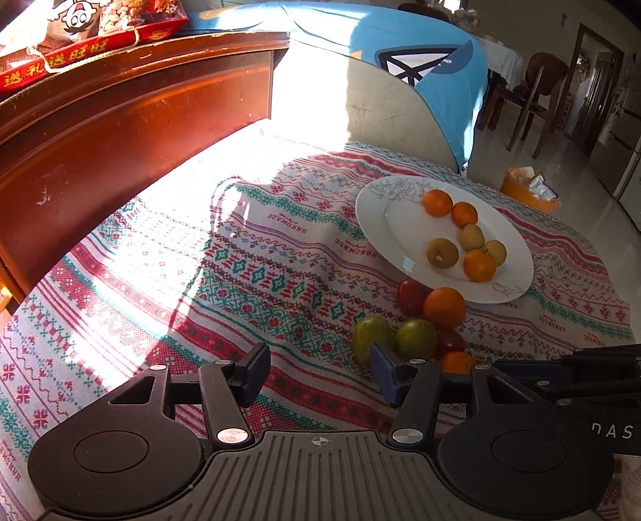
- What depth would a depth sensor at the camera report for the orange bin at [529, 188]? In inches, please. Just the number.
= 26.0
- What depth would a depth sensor at the camera report for the surface at [358, 321]? In inches, please. Just the number.
= 7.6
- What depth would a depth sensor at the camera report for the surface at [163, 388]? In inches, please. Just the number.
= 3.0
- What depth would a depth sensor at the camera report for the blue cushion at [421, 52]? In inches, please. Just the number.
= 11.9
- What depth would a depth sensor at the camera report for the surface at [301, 57]? In inches, please. Just the number.
= 14.7
- What depth would a depth sensor at the camera report for the surface at [196, 351]? In inches, please. Just the number.
= 6.9
